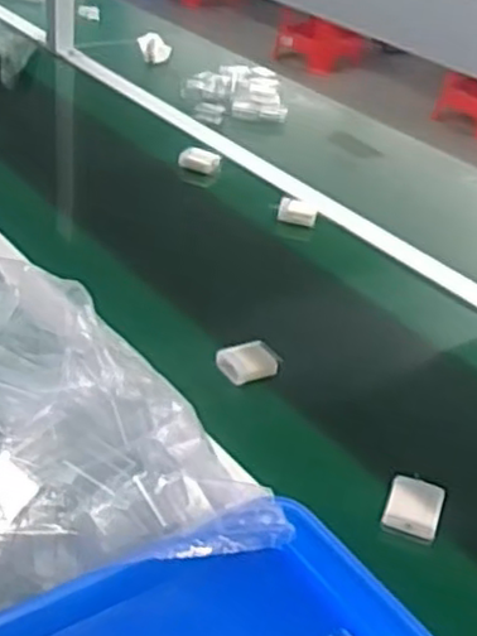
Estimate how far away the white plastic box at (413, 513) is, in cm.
67.9
